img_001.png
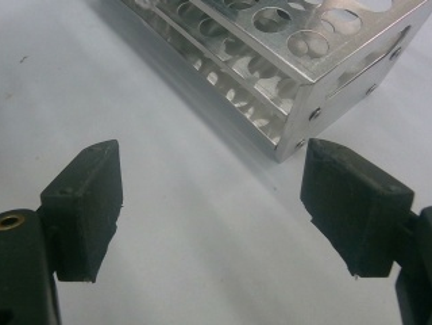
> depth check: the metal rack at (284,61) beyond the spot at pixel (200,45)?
no
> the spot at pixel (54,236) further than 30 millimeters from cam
yes
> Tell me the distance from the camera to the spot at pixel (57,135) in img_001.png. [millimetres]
201
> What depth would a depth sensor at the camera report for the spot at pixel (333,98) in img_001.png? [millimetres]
166
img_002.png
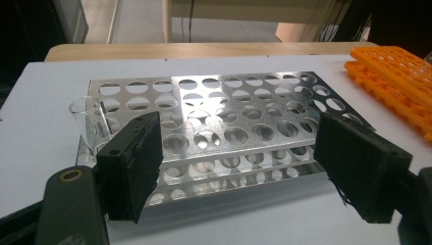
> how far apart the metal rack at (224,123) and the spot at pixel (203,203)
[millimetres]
82
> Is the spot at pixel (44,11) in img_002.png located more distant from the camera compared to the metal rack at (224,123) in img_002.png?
yes
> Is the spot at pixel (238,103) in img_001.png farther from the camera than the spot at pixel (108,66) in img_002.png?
no
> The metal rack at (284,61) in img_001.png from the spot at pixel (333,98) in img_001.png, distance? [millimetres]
48
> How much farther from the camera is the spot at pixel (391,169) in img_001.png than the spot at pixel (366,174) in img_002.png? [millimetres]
117
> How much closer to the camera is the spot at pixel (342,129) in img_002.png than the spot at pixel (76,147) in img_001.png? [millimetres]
112
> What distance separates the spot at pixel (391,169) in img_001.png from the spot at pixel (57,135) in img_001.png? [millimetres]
224
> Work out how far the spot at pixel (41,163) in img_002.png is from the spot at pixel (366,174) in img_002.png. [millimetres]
263
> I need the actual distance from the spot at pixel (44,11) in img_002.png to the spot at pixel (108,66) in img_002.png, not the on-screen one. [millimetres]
1121
